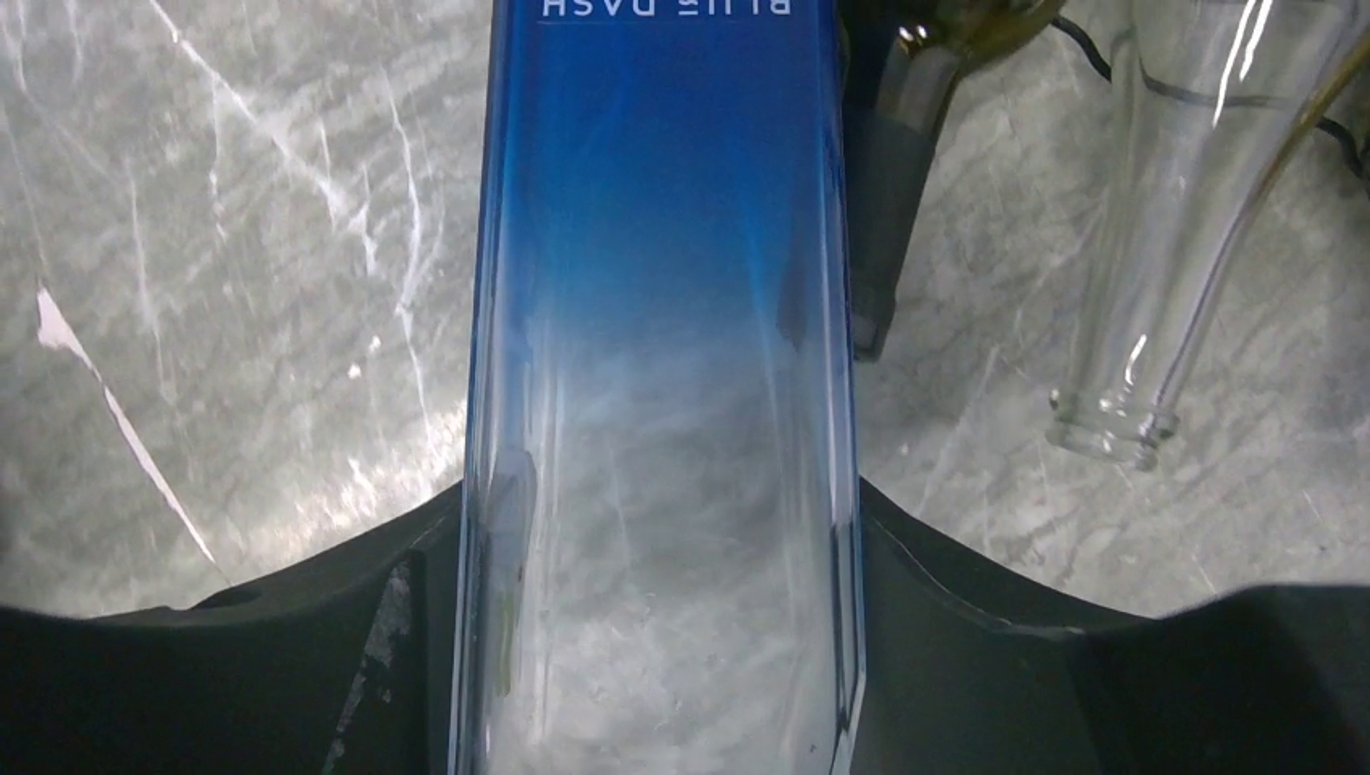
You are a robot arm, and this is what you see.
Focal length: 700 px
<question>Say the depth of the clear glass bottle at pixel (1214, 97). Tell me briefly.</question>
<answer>18.5 centimeters.</answer>
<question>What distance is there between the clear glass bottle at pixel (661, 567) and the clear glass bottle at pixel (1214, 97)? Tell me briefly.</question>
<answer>Roughly 19.5 centimeters.</answer>
